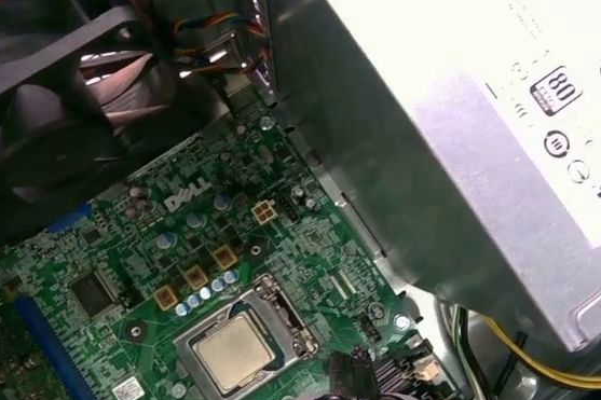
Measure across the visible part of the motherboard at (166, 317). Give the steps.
Actual span ≈ 16.4 cm
Endpoints: (65, 385), (335, 206)
Span in the image = √((335 − 65)² + (385 − 206)²) = 324 px
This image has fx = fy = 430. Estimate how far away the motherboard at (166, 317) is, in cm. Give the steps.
Distance from the camera = focal length × actual span / span in the image = 430 × 16.4 / 324 = 21.8 cm
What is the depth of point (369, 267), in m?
0.24
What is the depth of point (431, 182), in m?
0.11
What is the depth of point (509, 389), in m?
0.25
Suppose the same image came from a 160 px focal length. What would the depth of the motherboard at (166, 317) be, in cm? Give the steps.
Distance from the camera = focal length × actual span / span in the image = 160 × 16.4 / 324 = 8.1 cm
